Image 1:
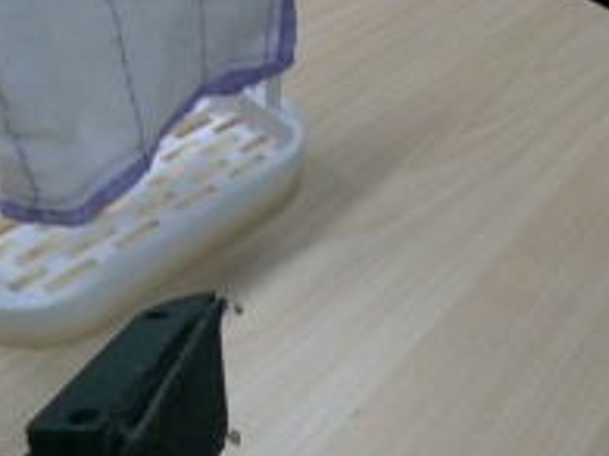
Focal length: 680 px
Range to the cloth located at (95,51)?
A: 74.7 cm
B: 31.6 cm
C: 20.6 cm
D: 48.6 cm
C
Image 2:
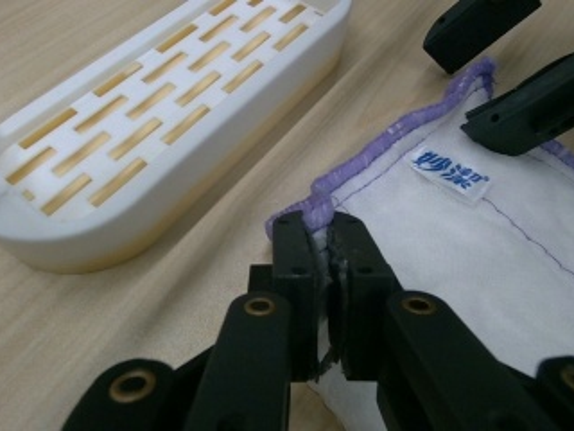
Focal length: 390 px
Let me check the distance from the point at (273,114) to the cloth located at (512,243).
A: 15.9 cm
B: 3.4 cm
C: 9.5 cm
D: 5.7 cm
C
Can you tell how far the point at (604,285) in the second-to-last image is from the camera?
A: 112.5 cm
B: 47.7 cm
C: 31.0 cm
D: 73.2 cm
C
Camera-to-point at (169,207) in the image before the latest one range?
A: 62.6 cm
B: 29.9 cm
B
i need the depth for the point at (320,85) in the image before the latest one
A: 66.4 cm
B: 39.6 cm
B
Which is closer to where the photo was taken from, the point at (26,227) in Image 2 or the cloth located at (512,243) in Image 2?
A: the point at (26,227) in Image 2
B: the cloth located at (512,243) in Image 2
A
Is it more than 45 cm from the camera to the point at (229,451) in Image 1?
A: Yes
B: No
B
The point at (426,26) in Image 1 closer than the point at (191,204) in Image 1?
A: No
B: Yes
A
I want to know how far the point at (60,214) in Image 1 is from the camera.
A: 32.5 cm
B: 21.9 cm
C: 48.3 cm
B
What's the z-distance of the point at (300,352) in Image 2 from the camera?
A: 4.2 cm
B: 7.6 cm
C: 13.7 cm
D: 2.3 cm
B
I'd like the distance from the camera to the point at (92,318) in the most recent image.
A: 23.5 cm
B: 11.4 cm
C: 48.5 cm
B
